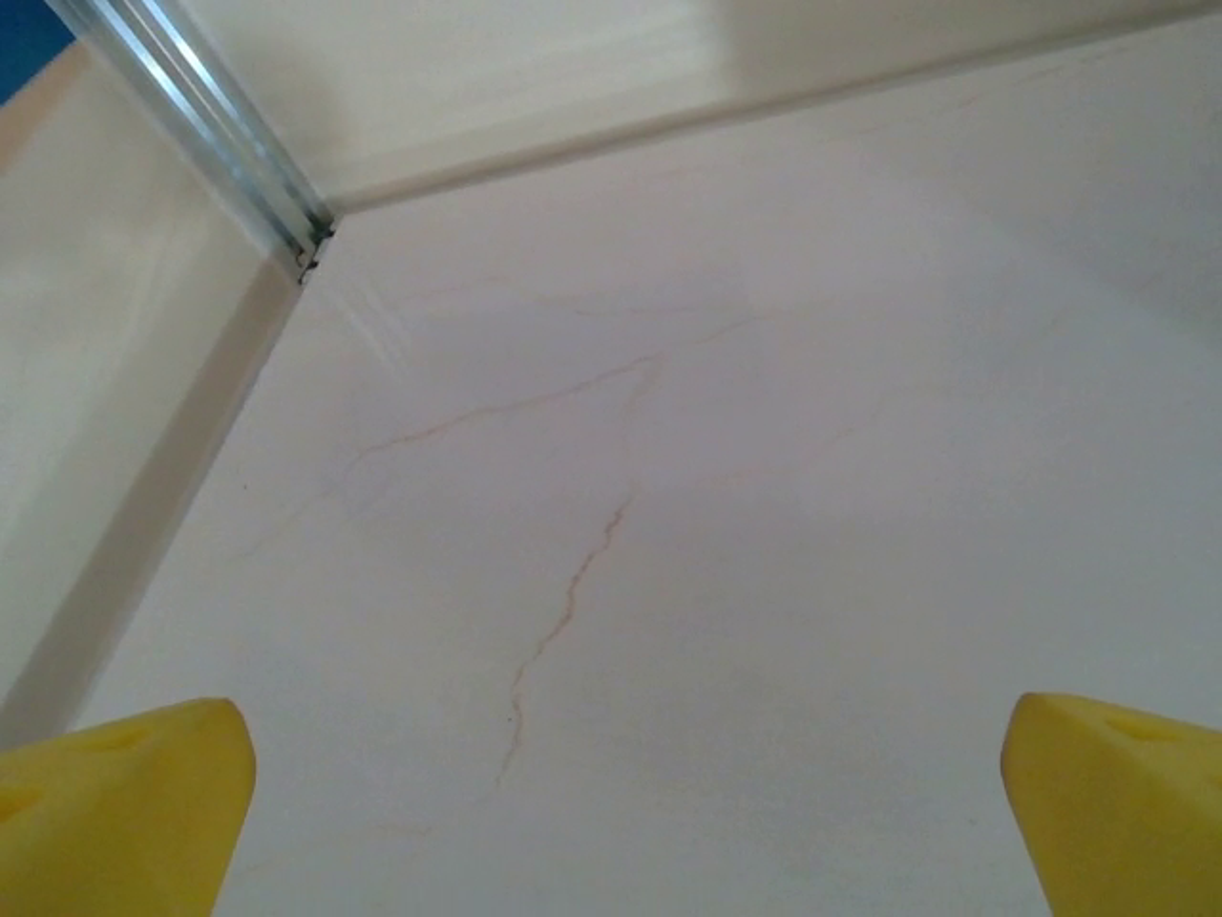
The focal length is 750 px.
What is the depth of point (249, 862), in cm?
22.1
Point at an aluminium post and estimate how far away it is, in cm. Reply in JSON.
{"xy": [201, 123], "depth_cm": 42.7}
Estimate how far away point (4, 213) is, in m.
0.338
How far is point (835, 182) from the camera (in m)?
0.323
